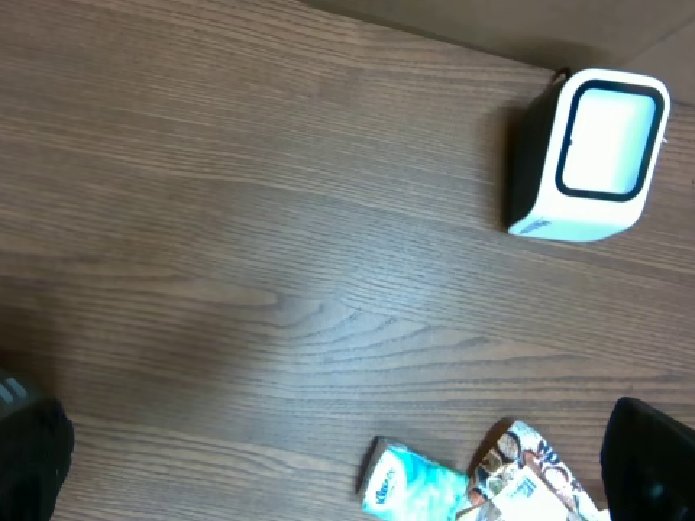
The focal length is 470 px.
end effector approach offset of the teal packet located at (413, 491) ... 17.5cm
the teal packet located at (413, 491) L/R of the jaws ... right
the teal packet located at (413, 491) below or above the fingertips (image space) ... below
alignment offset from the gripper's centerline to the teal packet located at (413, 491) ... 7.9cm to the right, 24.5cm down
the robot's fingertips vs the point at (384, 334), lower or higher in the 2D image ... lower
